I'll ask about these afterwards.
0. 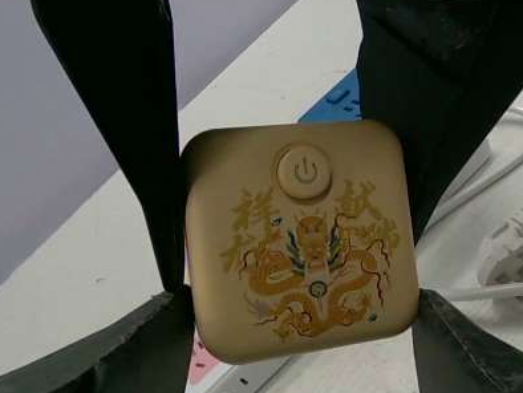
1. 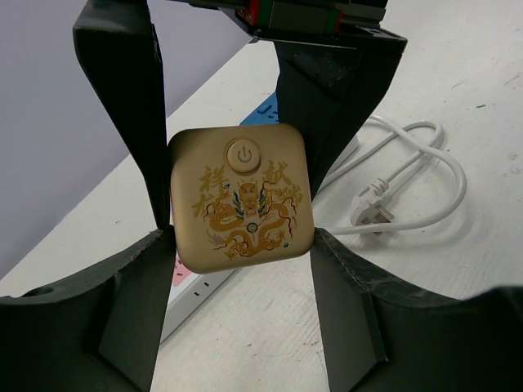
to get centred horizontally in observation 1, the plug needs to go left.
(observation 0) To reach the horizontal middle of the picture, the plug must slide left.
